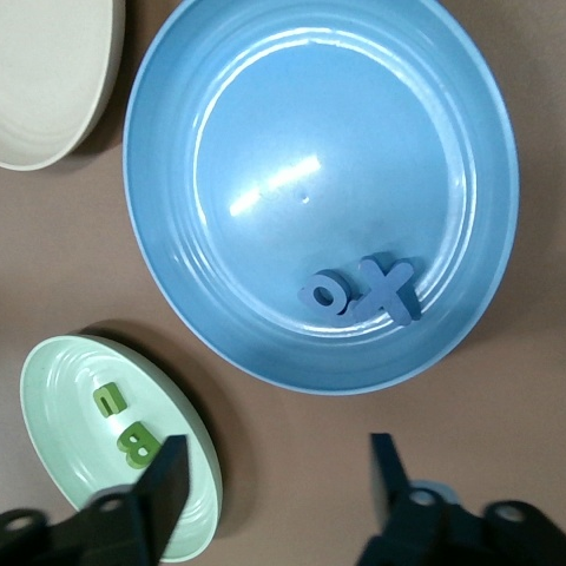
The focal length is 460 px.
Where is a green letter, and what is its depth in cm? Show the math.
Pixel: (139, 447)
Edge pixels: (126, 457), (151, 434)
Size in the image = √((151 - 126)² + (457 - 434)²) = 34 px
Real size ≈ 2.6 cm
Depth = focal length × real size / size in the image = 460 × 2.6 / 34 = 35.2 cm
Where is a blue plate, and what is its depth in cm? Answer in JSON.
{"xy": [310, 136], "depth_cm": 21.5}
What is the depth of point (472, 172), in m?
0.185
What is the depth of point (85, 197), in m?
0.303
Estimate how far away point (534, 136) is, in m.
0.180
